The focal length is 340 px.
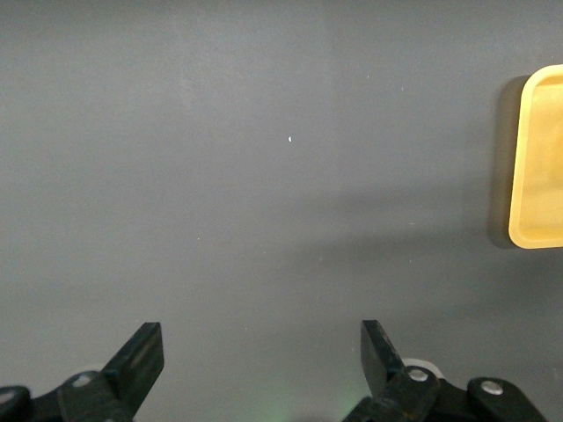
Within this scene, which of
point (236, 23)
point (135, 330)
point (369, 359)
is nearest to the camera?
point (369, 359)

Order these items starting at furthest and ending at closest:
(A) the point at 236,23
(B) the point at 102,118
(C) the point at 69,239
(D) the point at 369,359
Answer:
(C) the point at 69,239
(B) the point at 102,118
(A) the point at 236,23
(D) the point at 369,359

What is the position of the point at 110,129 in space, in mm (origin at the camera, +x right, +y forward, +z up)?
(-265, 516, 130)

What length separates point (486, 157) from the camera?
515 millimetres

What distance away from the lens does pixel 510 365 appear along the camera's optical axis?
609 millimetres

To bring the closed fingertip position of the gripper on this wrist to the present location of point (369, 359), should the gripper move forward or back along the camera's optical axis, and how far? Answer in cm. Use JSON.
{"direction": "back", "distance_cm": 2.7}

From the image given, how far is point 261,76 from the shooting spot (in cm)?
49.1

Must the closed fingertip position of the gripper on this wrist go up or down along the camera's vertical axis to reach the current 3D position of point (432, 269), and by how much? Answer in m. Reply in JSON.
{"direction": "down", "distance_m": 0.029}

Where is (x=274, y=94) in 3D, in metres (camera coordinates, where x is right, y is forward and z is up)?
(-0.014, 0.498, 0.176)

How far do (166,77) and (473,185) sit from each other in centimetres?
49.2

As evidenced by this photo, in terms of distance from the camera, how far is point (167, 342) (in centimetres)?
61.1

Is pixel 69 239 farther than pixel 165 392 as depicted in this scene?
No

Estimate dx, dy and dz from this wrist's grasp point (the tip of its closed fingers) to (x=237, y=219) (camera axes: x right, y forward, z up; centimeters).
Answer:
(-6.4, 38.4, 5.5)

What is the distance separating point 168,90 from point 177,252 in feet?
0.835

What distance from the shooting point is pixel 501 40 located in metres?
0.473

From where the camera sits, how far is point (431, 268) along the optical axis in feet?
1.849

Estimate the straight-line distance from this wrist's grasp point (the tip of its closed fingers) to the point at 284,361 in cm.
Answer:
49.7

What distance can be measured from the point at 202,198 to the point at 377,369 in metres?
0.456

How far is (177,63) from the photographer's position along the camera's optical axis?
0.489 meters

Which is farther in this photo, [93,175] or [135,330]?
[135,330]

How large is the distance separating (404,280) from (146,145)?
469 mm

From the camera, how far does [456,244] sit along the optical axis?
55.2 cm

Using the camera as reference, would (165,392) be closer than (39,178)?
No

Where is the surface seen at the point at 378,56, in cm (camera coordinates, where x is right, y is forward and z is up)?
(13.4, 48.2, 22.5)

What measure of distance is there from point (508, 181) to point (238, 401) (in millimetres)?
604

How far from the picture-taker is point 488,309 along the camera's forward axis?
0.581 metres

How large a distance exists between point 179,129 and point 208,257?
0.209 m
